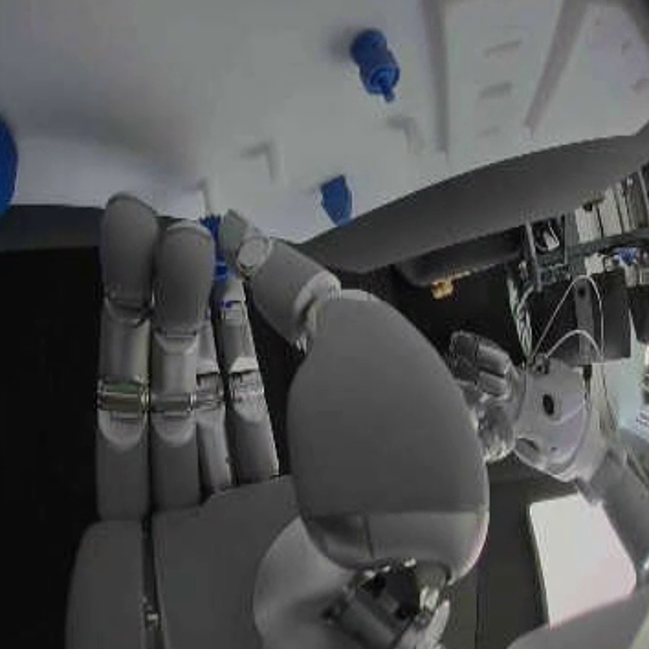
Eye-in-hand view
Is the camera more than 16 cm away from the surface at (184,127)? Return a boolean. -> false
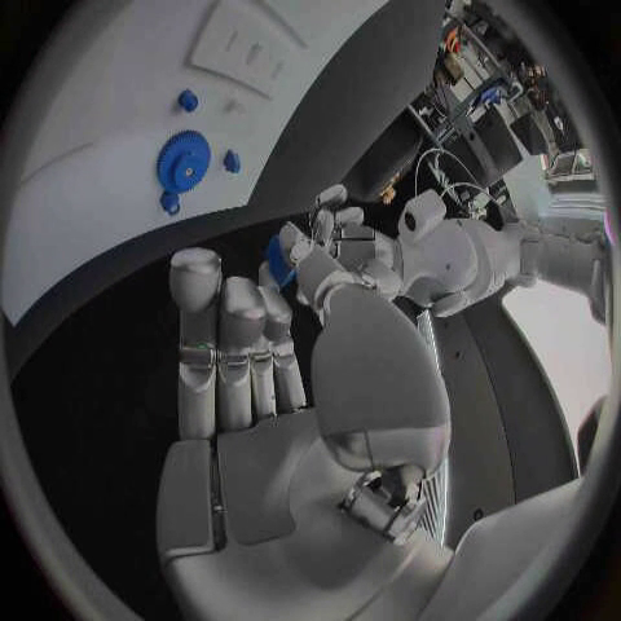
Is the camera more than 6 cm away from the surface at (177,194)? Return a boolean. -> true
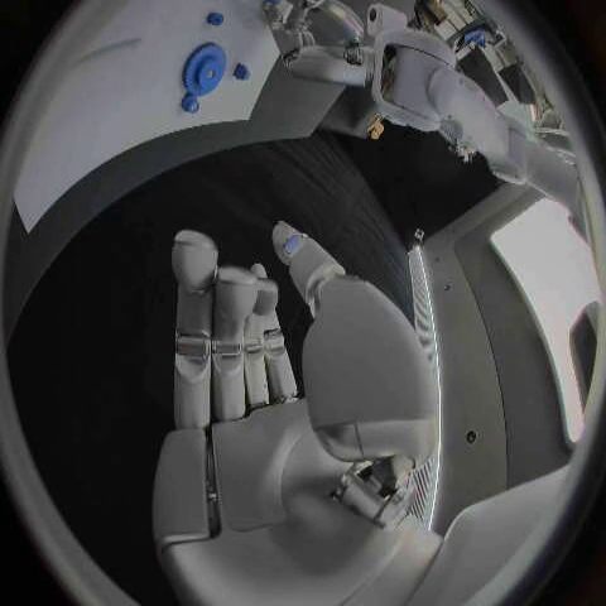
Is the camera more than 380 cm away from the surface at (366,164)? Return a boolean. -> false
